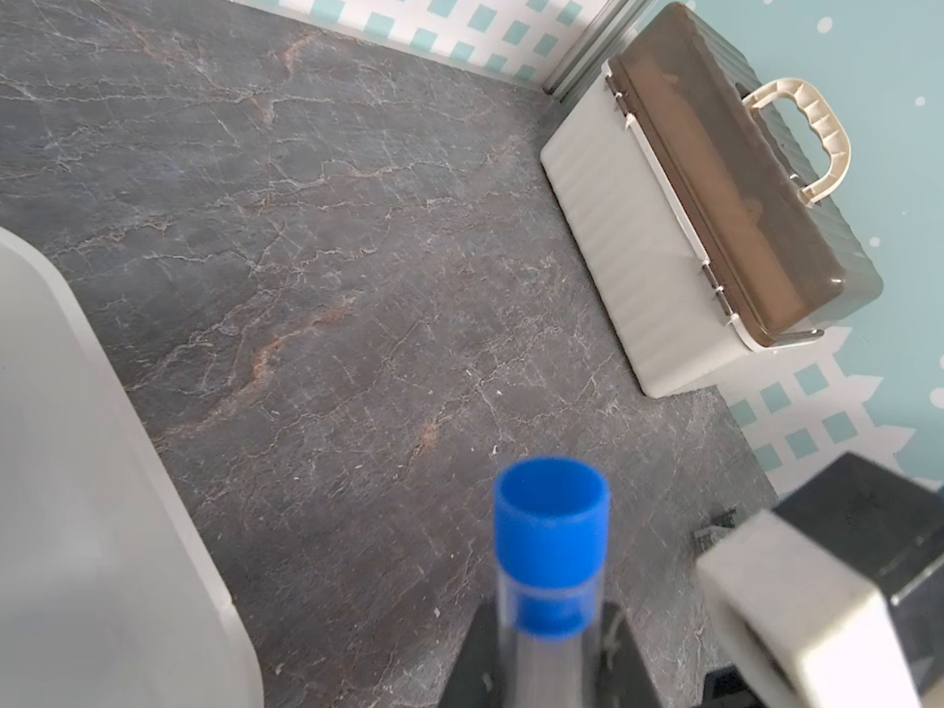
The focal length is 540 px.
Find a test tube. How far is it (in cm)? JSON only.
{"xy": [549, 496], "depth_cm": 6.9}
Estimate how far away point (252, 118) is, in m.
0.40
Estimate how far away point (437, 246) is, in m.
0.46
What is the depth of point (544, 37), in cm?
72.3
